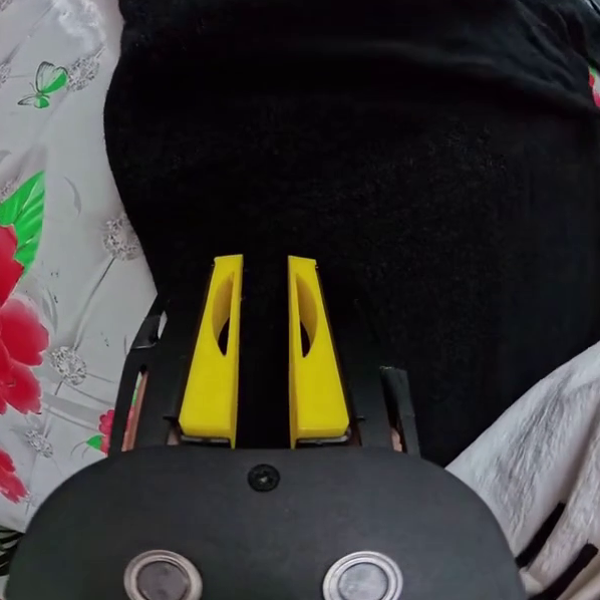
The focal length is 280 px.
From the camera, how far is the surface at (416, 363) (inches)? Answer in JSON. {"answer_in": 7.2}
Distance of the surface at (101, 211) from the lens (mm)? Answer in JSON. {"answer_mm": 137}
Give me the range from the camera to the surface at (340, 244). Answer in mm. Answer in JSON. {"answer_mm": 155}
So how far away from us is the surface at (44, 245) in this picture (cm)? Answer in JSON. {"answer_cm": 13.3}
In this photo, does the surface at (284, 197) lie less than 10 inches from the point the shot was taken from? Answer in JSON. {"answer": true}
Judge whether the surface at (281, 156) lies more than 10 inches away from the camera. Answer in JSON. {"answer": false}
